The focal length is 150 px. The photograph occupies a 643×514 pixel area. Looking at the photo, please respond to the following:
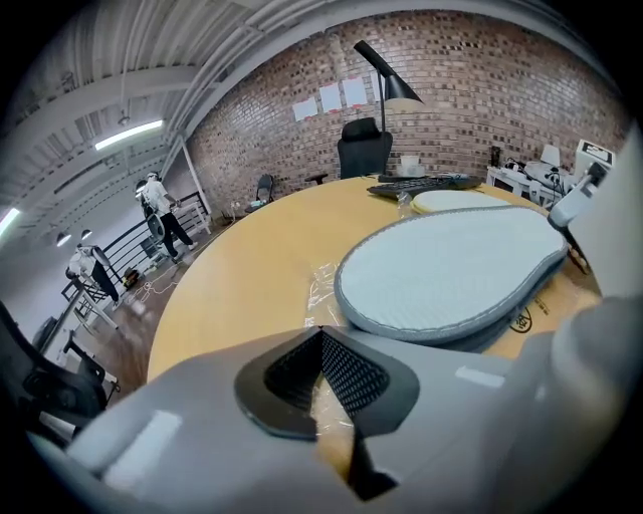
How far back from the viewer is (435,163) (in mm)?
1145

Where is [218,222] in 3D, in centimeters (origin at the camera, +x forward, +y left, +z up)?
(342.1, 262.2, 84.5)

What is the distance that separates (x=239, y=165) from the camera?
7.586ft

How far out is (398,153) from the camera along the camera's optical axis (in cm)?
126.8

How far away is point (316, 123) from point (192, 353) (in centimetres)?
208.7

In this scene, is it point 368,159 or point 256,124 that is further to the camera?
point 256,124

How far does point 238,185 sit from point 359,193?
3.054 metres

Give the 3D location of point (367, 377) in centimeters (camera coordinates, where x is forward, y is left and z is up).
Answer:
(6.3, -2.4, -6.3)

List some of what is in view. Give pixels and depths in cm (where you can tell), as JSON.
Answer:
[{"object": "black office chair", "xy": [364, 150], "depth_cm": 112.6}, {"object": "black desk lamp", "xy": [400, 91]}, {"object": "red brick wall", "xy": [501, 81]}, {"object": "ceiling", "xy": [131, 61]}]

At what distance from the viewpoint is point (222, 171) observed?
2.597 metres

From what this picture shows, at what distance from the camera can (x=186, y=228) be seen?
3.040 metres

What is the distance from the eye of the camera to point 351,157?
1.222 metres

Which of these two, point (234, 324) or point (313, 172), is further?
point (313, 172)

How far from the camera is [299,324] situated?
12.7 centimetres

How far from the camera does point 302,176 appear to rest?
193.7 centimetres

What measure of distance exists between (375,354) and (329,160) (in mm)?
1988

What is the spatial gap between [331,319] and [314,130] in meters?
2.047

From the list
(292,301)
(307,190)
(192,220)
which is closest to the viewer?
(292,301)
